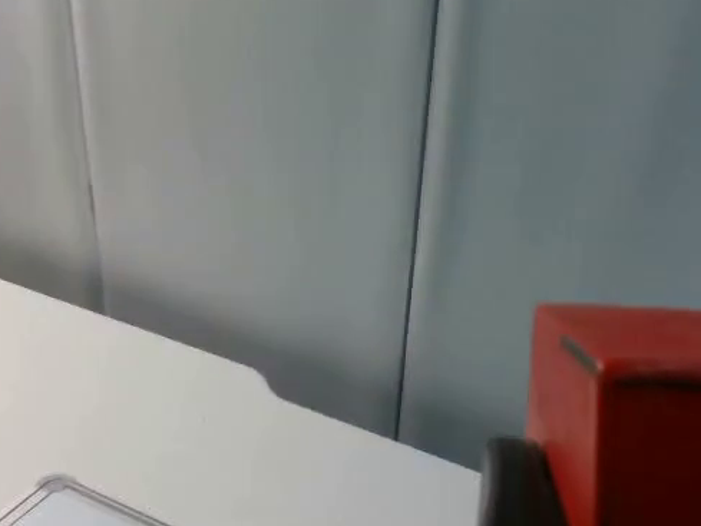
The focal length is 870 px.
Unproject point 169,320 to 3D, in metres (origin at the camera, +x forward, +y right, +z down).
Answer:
(1.027, -0.209, 0.067)

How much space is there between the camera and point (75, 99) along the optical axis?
3.107ft

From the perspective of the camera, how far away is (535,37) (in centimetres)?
67.3

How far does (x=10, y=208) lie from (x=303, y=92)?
46.5 cm

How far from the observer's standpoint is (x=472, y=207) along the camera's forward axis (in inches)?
30.10

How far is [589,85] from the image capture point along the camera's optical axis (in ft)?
2.190

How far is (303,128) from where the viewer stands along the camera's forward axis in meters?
0.819

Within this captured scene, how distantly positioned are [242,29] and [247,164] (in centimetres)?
13.3

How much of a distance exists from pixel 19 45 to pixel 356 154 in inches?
15.97

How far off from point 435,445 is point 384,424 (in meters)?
0.059

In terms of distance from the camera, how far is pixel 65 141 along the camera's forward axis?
0.981m

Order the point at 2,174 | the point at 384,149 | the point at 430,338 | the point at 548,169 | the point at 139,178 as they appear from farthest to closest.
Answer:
the point at 2,174 → the point at 139,178 → the point at 430,338 → the point at 384,149 → the point at 548,169

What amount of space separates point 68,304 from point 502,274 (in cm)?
51.8

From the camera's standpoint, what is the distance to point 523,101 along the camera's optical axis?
699 millimetres

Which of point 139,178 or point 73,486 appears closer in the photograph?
point 73,486

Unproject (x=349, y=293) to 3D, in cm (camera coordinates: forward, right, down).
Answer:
(87.7, -0.1, 3.0)

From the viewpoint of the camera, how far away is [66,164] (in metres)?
0.996

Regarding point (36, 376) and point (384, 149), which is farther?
point (36, 376)

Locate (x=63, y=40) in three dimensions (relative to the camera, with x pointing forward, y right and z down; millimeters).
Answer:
(917, -293, -228)

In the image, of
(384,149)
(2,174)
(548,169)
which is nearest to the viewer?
(548,169)

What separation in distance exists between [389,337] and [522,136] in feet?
0.862

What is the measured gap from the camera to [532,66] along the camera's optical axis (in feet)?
2.242

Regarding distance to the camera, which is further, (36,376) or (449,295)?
(36,376)
